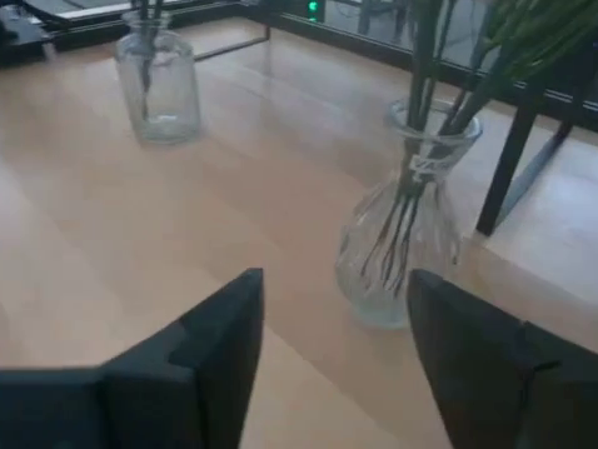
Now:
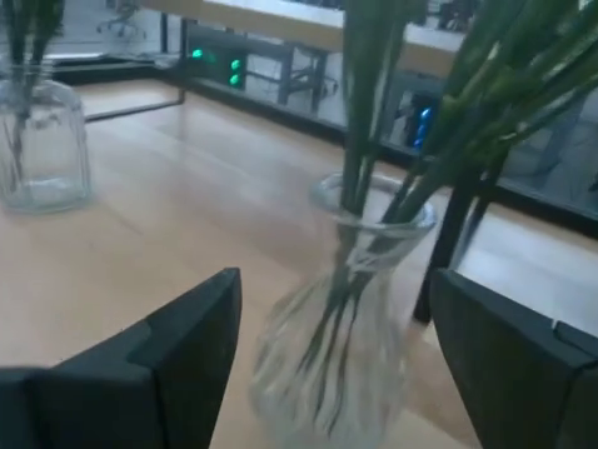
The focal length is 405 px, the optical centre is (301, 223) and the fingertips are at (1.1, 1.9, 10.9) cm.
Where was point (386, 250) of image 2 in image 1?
[442, 157]
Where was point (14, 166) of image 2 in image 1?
[144, 106]
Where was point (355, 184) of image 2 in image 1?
[419, 105]
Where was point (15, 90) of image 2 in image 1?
[143, 42]
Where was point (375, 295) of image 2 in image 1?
[432, 194]
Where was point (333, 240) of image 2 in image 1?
[400, 152]
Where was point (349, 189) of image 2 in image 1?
[414, 109]
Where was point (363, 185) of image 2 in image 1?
[425, 105]
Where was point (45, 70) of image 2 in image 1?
[163, 23]
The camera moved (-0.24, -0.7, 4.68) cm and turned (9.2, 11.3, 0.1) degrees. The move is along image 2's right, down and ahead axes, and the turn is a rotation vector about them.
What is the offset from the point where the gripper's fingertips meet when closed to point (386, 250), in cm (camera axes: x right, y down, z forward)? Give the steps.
Match in image 1: (442, 157)
Lens distortion: small
With the camera's turn undone = (442, 157) rotated by (-9.2, -11.3, -0.1) degrees = (356, 224)
Parallax in x = 356 - 386 = -30 px
Pixels from centre = 356 - 301 = 55 px
Depth = (focal length * move right - pixels from centre * move ahead) / parallax = (405 * (-0.24) - 55 * 4.68) / (-30) = (-97.2 - 257.4) / (-30) = -354.6 / (-30) = 11.8 cm
Right of the camera = (x - centre x) * depth / focal length = (386 - 301) * 11.8 / 405 = 2.5 cm
Down from the camera = (y - centre y) * depth / focal length = (250 - 223) * 11.8 / 405 = 0.8 cm
Offset = (right, down, depth) - fingertips = (2.5, 0.8, 11.8) - (1.1, 1.9, 10.9) = (1.4, -1.1, 0.9) cm
Is that point where the fingertips would close? maybe
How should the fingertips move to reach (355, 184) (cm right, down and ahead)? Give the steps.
Match in image 1: (419, 105)
Lens distortion: small
With the camera's turn undone = (419, 105) rotated by (-9.2, -11.3, -0.1) degrees = (333, 176)
Parallax in x = 333 - 355 = -22 px
Pixels from centre = 333 - 301 = 32 px
Depth = (focal length * move right - pixels from centre * move ahead) / parallax = (405 * (-0.24) - 32 * 4.68) / (-22) = (-97.2 - 149.76) / (-22) = -246.96 / (-22) = 11.2 cm
Right of the camera = (x - centre x) * depth / focal length = (355 - 301) * 11.2 / 405 = 1.5 cm
Down from the camera = (y - centre y) * depth / focal length = (184 - 223) * 11.2 / 405 = -1.1 cm
Offset = (right, down, depth) - fingertips = (1.5, -1.1, 11.2) - (1.1, 1.9, 10.9) = (0.4, -3.0, 0.3) cm
Is that point where the fingertips would close? no
